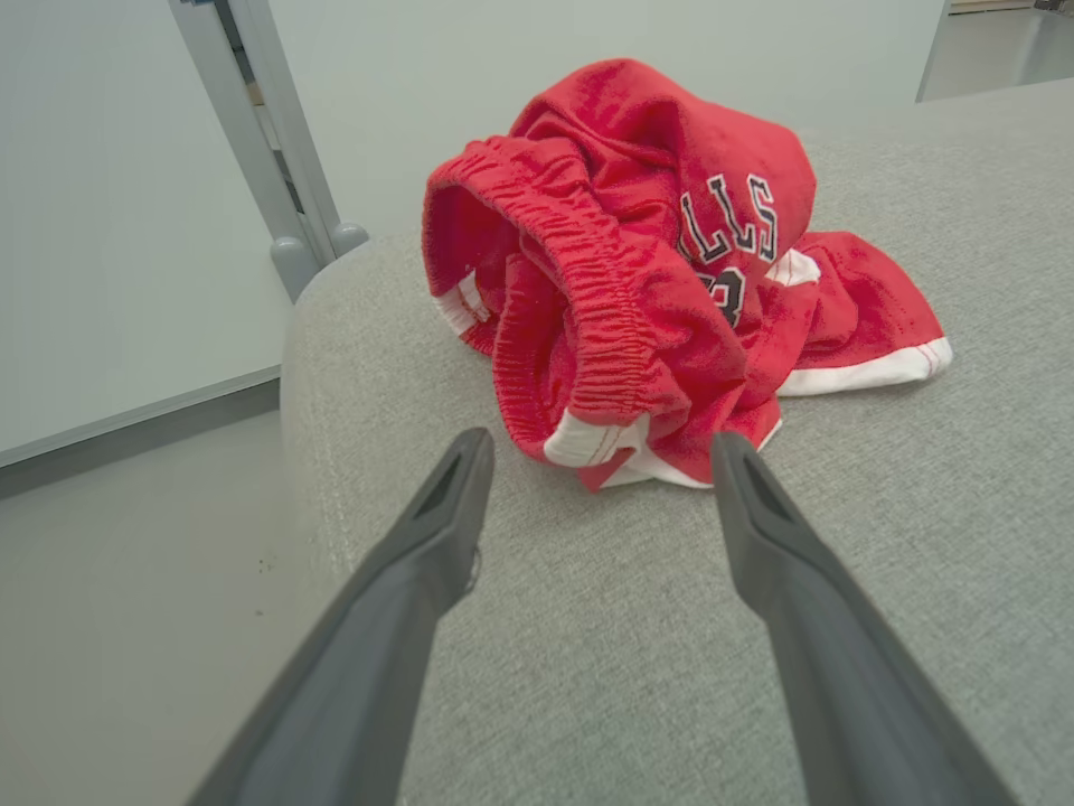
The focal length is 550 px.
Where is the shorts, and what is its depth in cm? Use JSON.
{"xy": [639, 259], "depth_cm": 15.4}
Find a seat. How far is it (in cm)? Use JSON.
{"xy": [1040, 504], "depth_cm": 16.7}
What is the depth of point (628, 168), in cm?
17.7
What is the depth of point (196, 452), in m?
0.72
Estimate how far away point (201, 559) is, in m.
0.59
